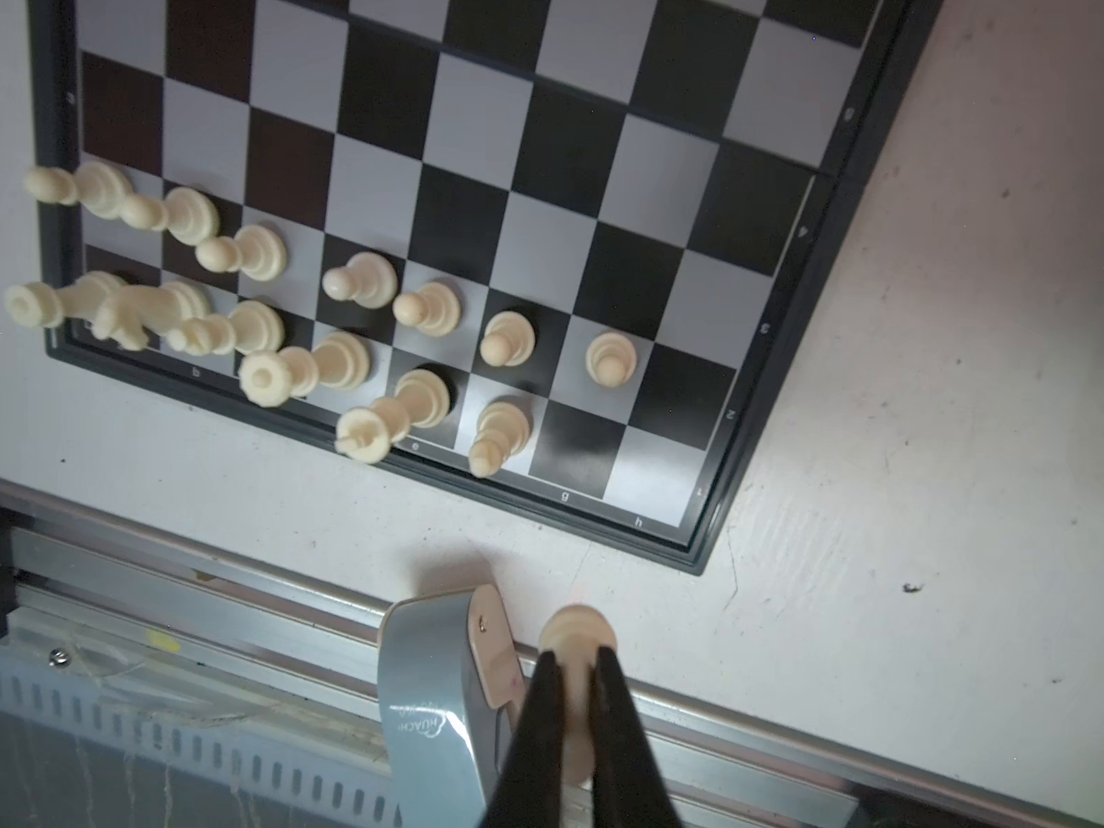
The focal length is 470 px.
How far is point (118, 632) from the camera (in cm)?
22.9
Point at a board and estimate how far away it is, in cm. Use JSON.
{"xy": [604, 157], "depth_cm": 13.6}
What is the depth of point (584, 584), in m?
0.197
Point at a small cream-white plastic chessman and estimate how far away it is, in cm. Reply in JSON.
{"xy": [278, 376], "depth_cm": 11.9}
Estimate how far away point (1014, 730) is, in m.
0.196
